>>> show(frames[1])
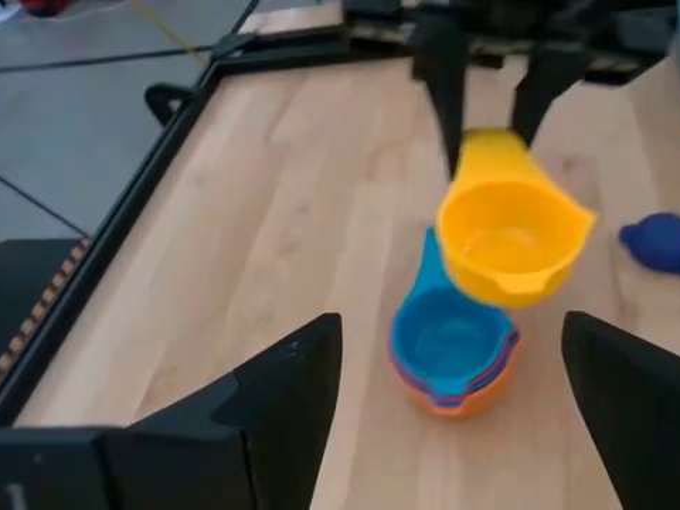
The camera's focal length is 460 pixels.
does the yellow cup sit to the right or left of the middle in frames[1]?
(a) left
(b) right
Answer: b
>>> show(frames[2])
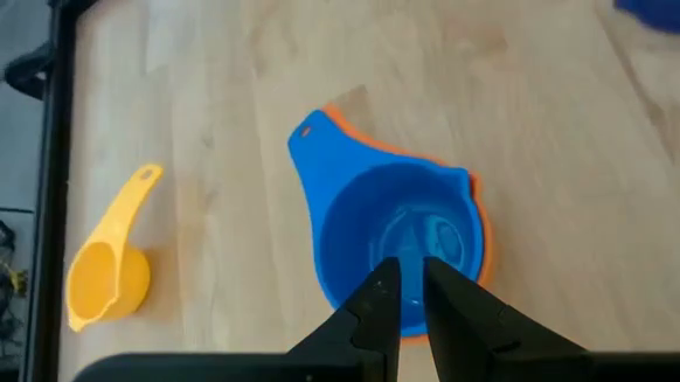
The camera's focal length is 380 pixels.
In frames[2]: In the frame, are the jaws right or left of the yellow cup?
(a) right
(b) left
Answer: a
